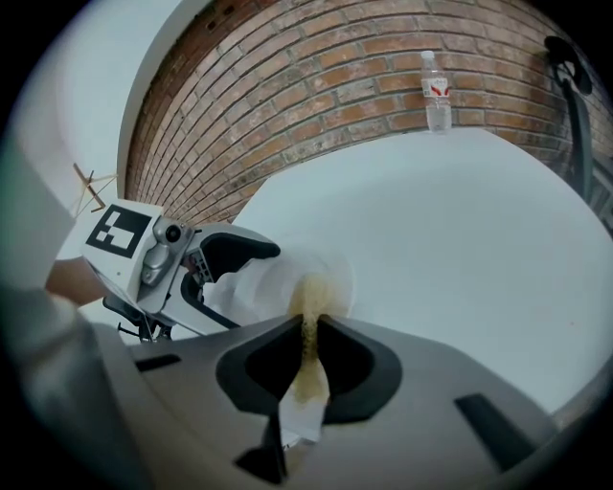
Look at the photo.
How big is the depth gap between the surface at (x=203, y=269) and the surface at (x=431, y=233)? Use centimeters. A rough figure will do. 4
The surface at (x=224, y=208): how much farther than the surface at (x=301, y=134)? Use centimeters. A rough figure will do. 34
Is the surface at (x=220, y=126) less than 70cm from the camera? Yes.
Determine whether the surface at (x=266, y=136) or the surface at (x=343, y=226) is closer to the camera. surface at (x=343, y=226)
